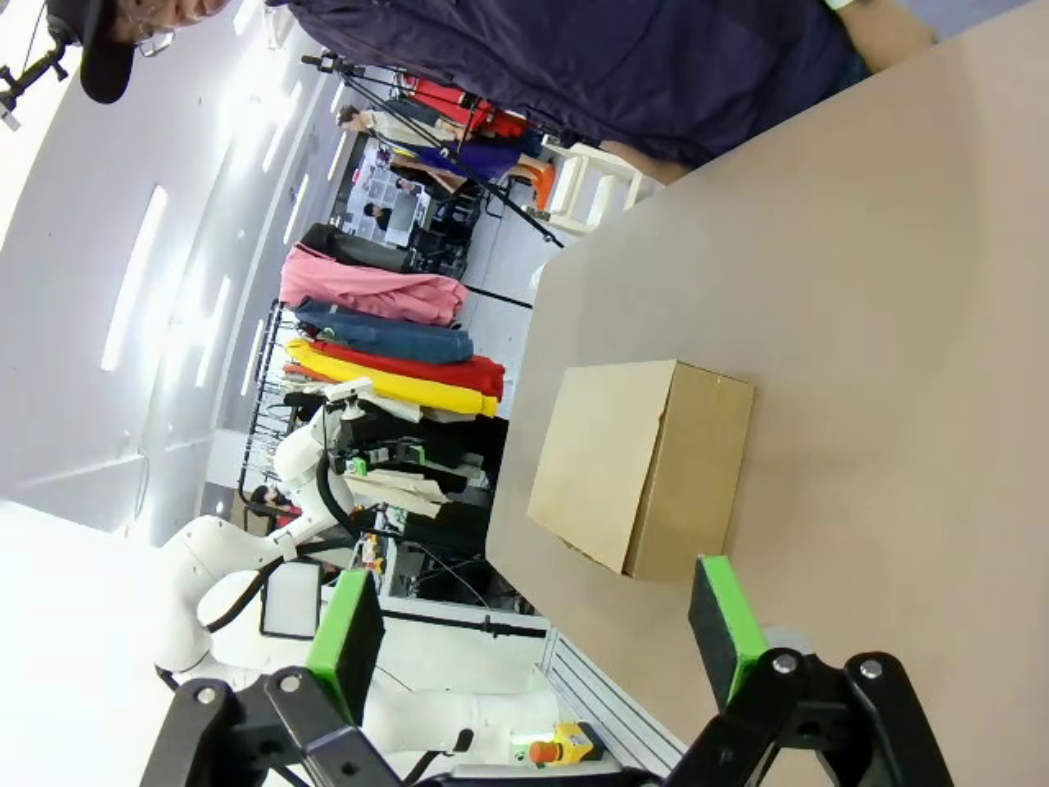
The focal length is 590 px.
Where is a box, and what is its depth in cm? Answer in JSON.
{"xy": [643, 450], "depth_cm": 48.3}
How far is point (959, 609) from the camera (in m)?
0.262
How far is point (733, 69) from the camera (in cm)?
52.8
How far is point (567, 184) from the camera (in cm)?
270.7
